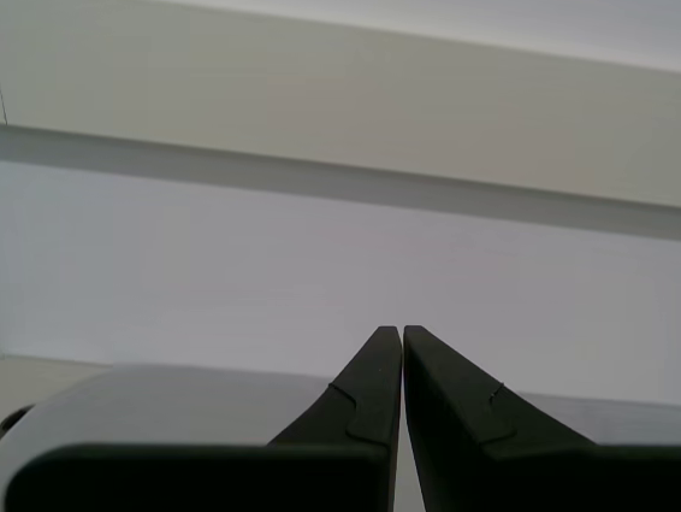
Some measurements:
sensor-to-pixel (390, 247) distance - 0.55 m
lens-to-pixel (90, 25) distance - 0.43 m
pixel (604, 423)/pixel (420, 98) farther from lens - pixel (604, 423)
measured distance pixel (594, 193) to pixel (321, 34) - 0.31 m
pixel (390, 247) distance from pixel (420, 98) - 0.17 m
